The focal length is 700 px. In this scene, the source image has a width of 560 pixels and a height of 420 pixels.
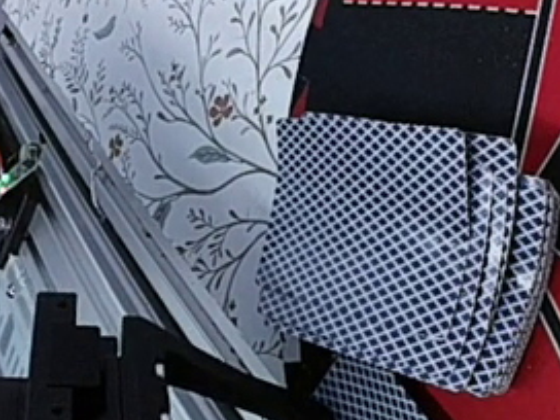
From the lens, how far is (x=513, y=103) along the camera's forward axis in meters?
0.210

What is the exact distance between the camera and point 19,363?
428 millimetres

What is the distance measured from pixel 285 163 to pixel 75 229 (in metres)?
0.201

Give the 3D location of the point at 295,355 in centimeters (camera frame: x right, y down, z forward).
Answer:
(0.6, 5.3, 25.3)

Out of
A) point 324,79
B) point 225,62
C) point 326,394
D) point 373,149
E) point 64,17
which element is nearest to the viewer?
point 373,149

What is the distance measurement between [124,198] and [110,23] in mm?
128

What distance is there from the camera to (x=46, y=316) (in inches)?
8.09

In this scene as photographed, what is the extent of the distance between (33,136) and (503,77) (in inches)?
14.06

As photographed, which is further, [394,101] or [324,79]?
[324,79]

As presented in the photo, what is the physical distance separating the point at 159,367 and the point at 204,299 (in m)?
0.084

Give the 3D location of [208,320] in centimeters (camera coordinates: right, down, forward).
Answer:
(-3.1, 4.7, 29.9)

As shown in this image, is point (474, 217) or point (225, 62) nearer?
point (474, 217)

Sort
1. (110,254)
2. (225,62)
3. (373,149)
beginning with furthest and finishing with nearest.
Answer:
(110,254) → (225,62) → (373,149)

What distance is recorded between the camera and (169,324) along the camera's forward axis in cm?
31.9

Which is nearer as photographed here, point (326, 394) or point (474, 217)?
point (474, 217)

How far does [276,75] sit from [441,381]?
15.9cm

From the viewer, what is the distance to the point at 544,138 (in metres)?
0.200

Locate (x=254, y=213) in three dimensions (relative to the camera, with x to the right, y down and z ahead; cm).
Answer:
(-1.1, 0.1, 29.2)

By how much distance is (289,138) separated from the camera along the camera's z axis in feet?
0.806

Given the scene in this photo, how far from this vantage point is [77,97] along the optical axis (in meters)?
0.439

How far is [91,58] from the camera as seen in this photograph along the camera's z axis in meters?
0.434

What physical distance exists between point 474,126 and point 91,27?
0.308m

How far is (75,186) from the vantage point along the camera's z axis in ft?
1.361
